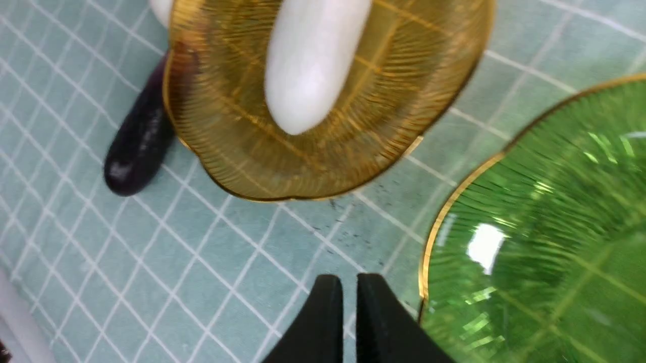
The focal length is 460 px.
Please report how much more distance separates the camera from pixel (212, 36) than from pixel (534, 278). I need it in centimeters. Use a full sentence.
Depth-wise, pixel (212, 36) exceeds pixel (534, 278) by 10.5 cm.
Seen from the camera, which is farther off, pixel (20, 52) or pixel (215, 249)? Use a full sentence.
Depth comparison of pixel (20, 52) and pixel (215, 249): the farther is pixel (20, 52).
Estimate the camera's range to pixel (152, 220). I need it in centimeters. Use a full sentence.
Judging by eye, pixel (152, 220) is 40.2 cm from the camera.
